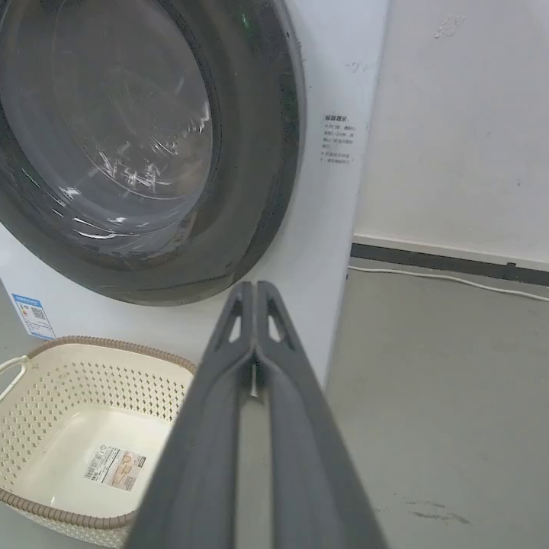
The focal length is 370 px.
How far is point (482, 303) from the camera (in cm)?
87.1
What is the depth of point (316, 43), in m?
0.325
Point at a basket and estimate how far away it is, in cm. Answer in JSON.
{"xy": [55, 452], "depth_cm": 58.8}
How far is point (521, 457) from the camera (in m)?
0.572
